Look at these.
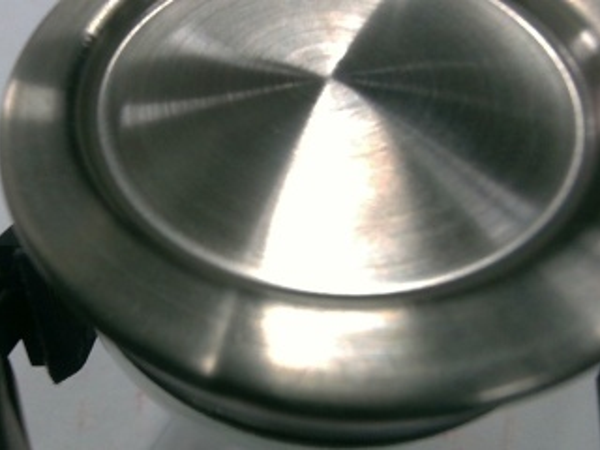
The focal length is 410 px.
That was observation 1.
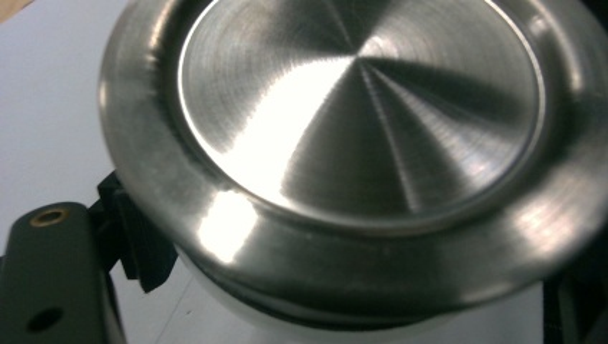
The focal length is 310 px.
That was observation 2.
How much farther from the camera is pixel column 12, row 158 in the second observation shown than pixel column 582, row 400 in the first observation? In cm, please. 4.6 cm
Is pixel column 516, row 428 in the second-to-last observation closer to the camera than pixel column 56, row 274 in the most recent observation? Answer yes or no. no
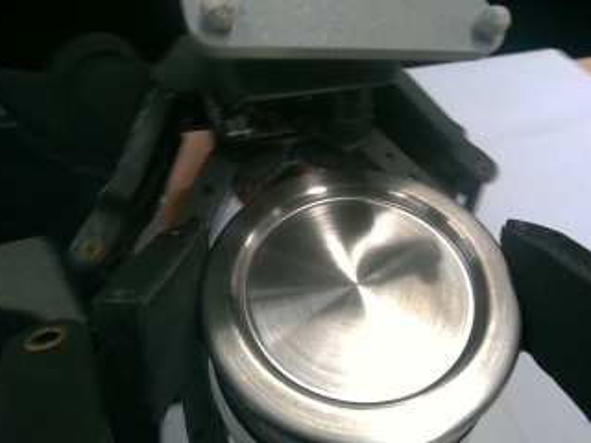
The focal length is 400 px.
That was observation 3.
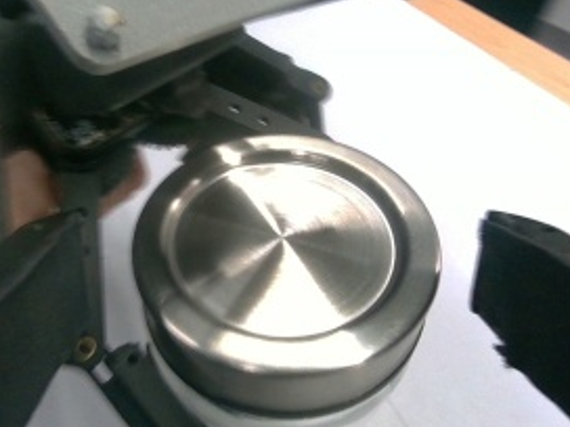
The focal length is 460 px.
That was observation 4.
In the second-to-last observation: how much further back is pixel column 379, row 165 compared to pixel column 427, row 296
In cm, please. 4.5 cm
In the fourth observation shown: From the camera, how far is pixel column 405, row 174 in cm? 36.4 cm
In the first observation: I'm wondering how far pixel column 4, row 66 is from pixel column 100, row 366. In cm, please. 20.1 cm
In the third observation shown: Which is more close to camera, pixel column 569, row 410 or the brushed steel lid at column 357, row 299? the brushed steel lid at column 357, row 299
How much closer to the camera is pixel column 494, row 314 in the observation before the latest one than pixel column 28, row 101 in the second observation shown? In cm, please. 18.1 cm
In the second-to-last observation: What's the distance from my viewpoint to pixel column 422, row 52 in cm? 7.4 cm
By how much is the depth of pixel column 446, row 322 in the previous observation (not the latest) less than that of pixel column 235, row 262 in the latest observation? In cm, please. 2.8 cm
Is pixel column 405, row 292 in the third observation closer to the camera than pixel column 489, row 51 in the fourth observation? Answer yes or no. yes
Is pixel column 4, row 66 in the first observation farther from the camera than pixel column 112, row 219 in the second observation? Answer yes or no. yes
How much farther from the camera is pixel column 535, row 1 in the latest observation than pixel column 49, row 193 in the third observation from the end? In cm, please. 135.7 cm
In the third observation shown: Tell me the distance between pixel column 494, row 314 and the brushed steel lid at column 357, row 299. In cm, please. 2.6 cm
